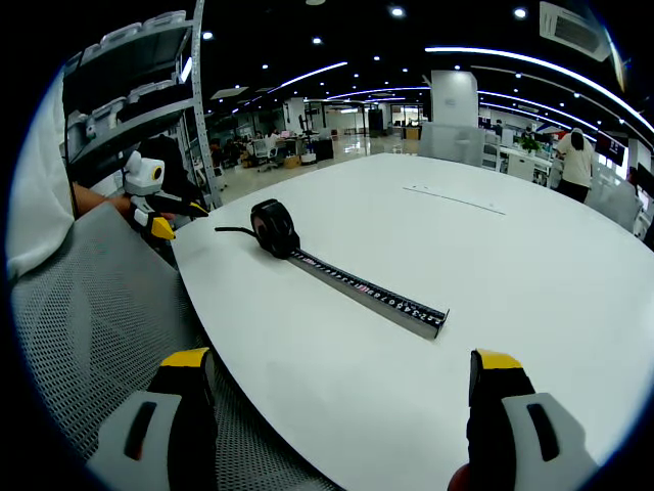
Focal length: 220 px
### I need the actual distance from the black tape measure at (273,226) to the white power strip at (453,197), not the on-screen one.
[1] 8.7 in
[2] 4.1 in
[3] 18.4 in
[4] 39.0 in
[3]

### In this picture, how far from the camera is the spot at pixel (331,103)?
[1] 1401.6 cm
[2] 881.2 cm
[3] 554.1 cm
[3]

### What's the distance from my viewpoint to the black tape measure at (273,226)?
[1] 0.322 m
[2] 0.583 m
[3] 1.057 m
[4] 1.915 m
[1]

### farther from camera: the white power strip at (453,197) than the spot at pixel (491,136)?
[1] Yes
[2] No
[2]

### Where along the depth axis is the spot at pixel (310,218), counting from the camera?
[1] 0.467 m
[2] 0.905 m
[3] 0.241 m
[1]

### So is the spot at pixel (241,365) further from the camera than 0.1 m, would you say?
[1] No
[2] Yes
[2]

